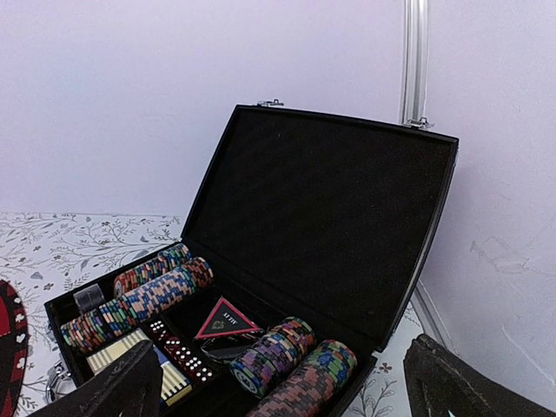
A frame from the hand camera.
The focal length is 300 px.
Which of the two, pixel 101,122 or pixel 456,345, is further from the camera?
pixel 101,122

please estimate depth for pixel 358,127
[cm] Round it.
30 cm

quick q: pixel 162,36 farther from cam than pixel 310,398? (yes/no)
yes

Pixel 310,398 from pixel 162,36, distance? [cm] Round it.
52 cm

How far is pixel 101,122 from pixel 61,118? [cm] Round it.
10 cm

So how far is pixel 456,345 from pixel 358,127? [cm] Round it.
29 cm

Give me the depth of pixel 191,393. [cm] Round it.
20 cm

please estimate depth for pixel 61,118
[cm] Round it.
45 cm

